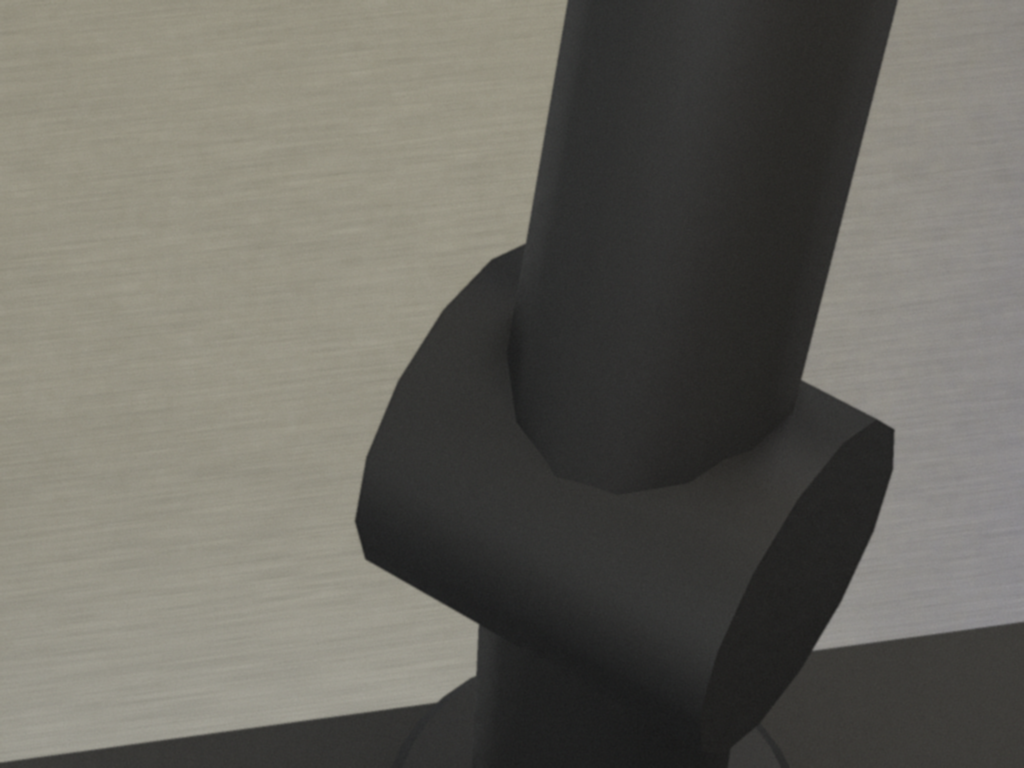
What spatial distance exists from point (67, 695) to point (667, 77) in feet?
4.017

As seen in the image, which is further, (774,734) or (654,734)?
(774,734)

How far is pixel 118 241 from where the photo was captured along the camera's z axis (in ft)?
6.818

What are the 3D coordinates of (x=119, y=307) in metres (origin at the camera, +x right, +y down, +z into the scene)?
(-0.252, -0.049, 2.041)

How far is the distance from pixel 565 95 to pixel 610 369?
66 millimetres

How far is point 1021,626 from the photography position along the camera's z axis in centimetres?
100.9

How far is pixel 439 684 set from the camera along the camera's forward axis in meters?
1.857

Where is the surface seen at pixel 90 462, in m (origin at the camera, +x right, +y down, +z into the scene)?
(-0.260, 0.048, 1.957)

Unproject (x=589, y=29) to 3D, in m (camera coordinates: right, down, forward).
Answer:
(0.017, -0.077, 0.690)

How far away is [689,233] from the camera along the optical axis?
27.68 inches

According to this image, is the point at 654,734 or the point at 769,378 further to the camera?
the point at 654,734

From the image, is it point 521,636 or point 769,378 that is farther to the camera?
point 521,636

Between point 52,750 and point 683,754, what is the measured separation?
3.388 ft

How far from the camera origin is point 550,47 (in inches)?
87.12

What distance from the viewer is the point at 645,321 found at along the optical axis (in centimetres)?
72.1

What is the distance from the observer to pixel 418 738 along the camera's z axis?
0.931 meters

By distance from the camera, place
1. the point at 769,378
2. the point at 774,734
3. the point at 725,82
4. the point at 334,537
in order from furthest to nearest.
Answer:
the point at 334,537, the point at 774,734, the point at 769,378, the point at 725,82

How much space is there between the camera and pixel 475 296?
784 millimetres

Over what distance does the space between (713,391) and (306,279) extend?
1.342 m

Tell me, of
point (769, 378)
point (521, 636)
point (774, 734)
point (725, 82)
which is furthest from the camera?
point (774, 734)

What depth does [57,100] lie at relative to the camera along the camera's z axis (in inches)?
85.09

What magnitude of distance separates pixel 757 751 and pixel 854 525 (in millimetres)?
147

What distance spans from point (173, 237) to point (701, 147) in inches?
55.91
